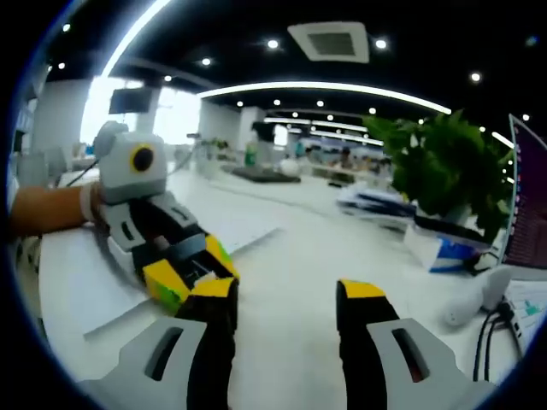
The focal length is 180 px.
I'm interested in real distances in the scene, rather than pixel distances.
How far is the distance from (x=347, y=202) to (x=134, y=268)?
0.467 metres

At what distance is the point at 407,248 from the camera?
243 mm

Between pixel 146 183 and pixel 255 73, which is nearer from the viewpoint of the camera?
pixel 146 183

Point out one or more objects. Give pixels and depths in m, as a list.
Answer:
- white table [324, 248]: 0.239 m

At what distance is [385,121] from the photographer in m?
0.336

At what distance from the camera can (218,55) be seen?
2.618 m

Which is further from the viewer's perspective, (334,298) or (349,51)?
(349,51)

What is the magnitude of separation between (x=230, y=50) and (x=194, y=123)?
2565mm

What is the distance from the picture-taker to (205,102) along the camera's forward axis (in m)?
4.463

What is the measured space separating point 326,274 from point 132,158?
0.224m

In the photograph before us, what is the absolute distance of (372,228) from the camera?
0.337 meters

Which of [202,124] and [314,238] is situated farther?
[202,124]

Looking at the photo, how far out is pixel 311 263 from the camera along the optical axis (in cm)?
20.0

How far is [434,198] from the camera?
21.3 centimetres

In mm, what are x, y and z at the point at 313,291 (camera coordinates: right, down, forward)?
(28, 86, 153)

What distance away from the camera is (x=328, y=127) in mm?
4947

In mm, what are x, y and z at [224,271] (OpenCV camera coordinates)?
(-48, 58, 134)

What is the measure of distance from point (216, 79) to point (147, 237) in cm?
503.4
